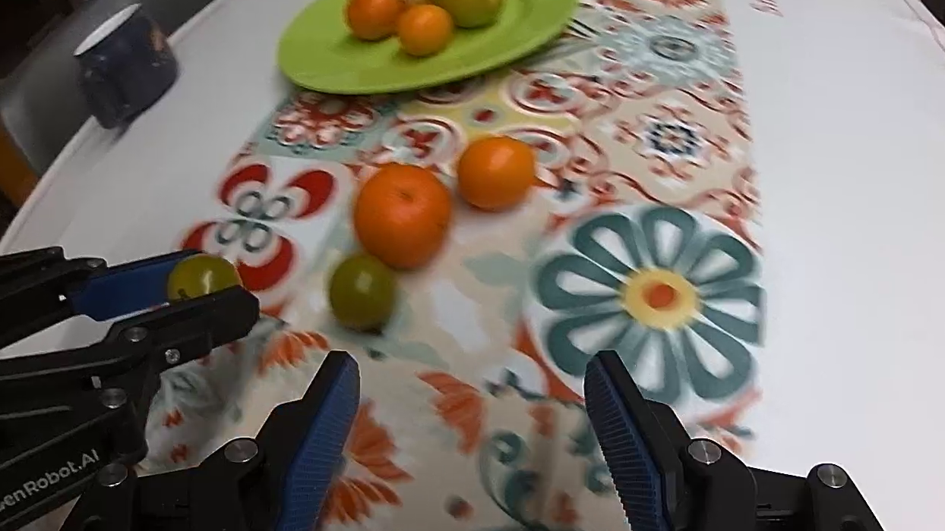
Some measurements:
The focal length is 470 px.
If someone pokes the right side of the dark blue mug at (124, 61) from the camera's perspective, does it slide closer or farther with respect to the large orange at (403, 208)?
farther
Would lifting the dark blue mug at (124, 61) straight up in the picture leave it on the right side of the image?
no
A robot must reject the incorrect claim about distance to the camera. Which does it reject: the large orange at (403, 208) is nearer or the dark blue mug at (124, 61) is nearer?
the dark blue mug is nearer
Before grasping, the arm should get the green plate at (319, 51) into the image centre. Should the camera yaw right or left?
left
